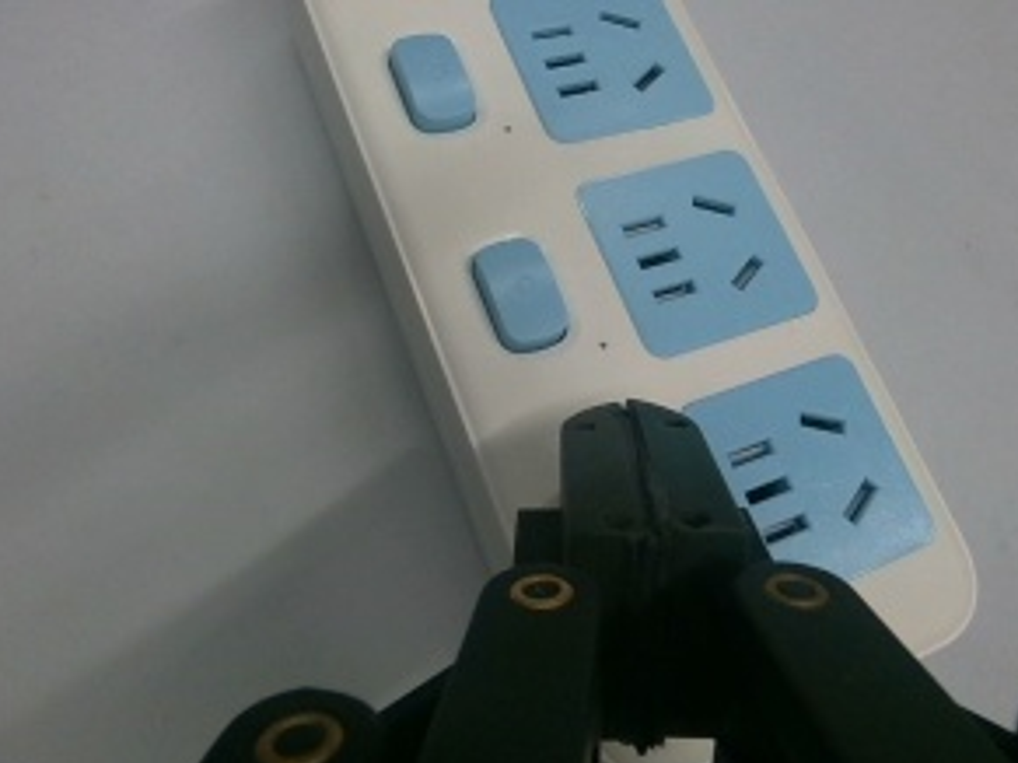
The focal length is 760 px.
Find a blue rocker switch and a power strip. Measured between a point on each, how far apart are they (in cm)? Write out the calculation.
Blue rocker switch: pixel (432, 78), depth ≈ 13.0 cm
Power strip: pixel (599, 264), depth ≈ 12.9 cm
Gap in the image plane ≈ 4.3 cm
Depth gap = 13.0 - 12.9 = 0.1 cm
Total distance = √(gap in the image plane² + depth gap²) = √(4.3² + 0.1²) = 4.3 cm
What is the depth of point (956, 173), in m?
0.191
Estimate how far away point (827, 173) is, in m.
0.183
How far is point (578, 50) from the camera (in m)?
0.140
